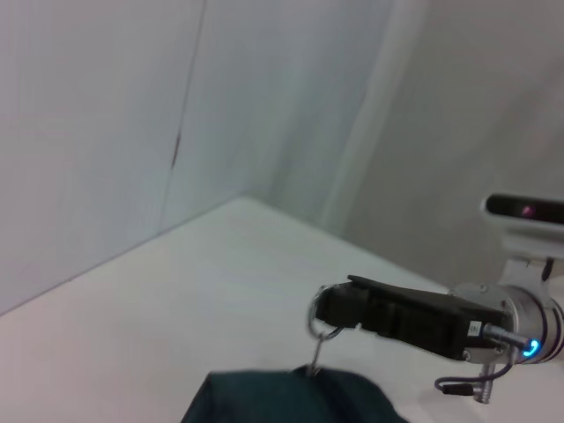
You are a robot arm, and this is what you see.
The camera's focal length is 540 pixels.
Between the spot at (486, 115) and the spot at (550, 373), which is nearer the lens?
spot at (550, 373)
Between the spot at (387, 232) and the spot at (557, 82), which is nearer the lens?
spot at (557, 82)
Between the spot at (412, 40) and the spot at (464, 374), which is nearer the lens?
spot at (464, 374)
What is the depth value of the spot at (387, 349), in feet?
2.0
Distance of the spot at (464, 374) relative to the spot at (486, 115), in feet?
3.1
